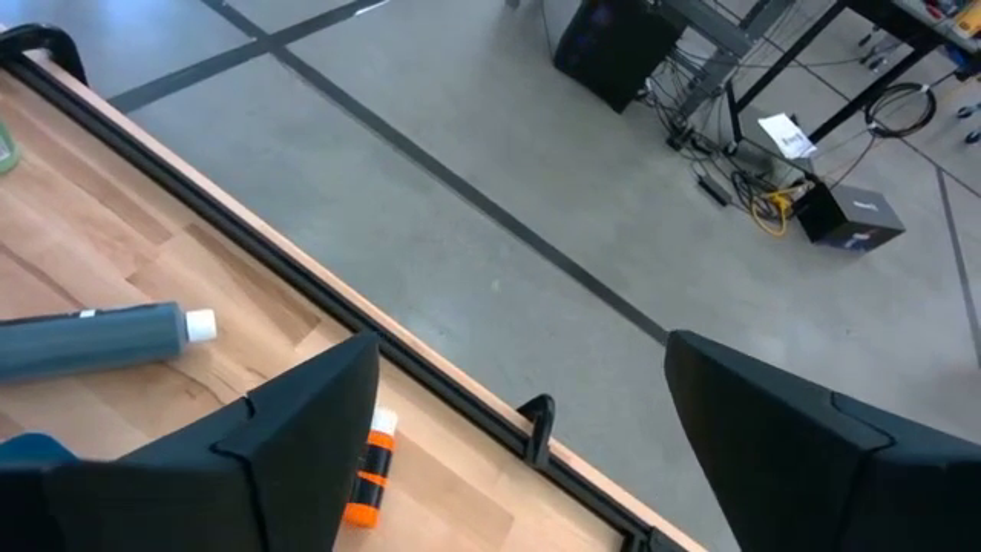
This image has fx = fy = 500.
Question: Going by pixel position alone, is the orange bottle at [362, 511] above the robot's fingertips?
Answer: no

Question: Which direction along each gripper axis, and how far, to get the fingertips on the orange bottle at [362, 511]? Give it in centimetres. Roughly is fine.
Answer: 12 to the left, 28 down, 22 forward

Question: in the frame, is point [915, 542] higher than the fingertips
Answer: no

